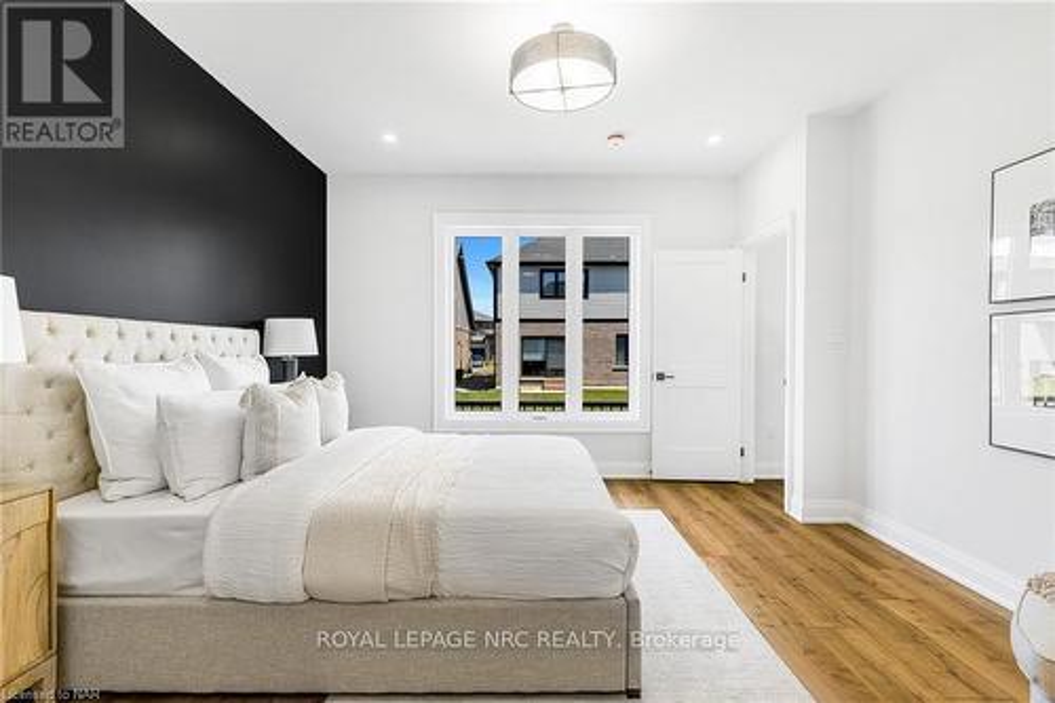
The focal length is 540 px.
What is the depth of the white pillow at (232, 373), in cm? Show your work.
Endpoints: (203, 369), (269, 369)
True size ≈ 34.2 cm
Size in the image = 269 - 203 = 66 px
Depth = focal length * true size / size in the image = 540 * 34.2 / 66 = 279.8 cm
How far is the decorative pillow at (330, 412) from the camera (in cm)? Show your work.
Endpoints: (328, 372), (336, 439)
True size ≈ 36.7 cm
Size in the image = sqrt((336 - 328)^2 + (439 - 372)^2) = 67 px
Depth = focal length * true size / size in the image = 540 * 36.7 / 67 = 295.8 cm
